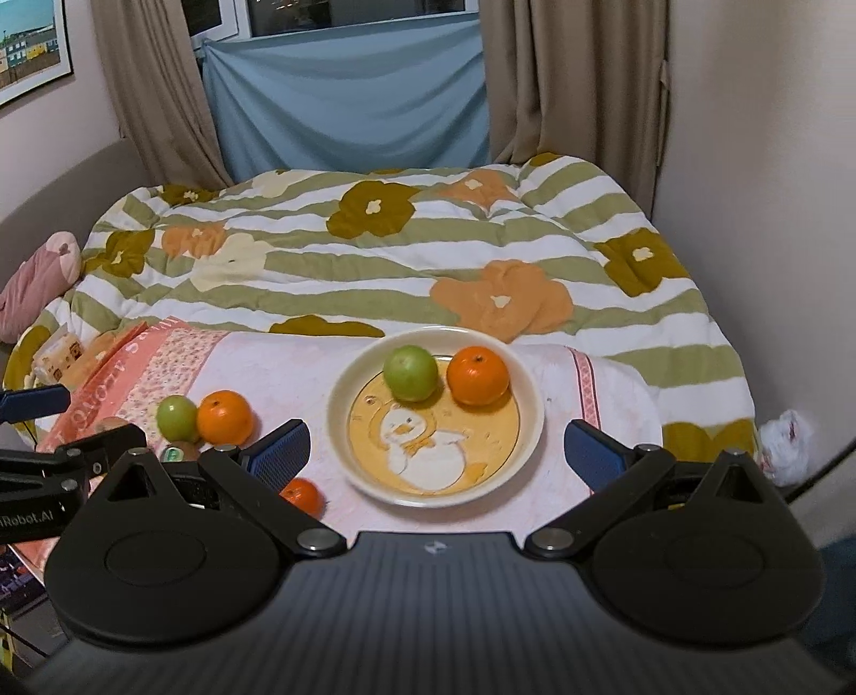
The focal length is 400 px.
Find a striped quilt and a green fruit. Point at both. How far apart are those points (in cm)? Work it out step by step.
Striped quilt: pixel (536, 252), depth ≈ 84.3 cm
Green fruit: pixel (411, 375), depth ≈ 36.3 cm
Difference in the image plane ≈ 32.4 cm
Depth difference = 84.3 - 36.3 = 48.0 cm
Total distance = √(difference in the image plane² + depth difference²) = √(32.4² + 48.0²) = 57.9 cm
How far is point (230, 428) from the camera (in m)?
0.339
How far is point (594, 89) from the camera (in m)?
1.012
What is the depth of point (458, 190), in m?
1.098
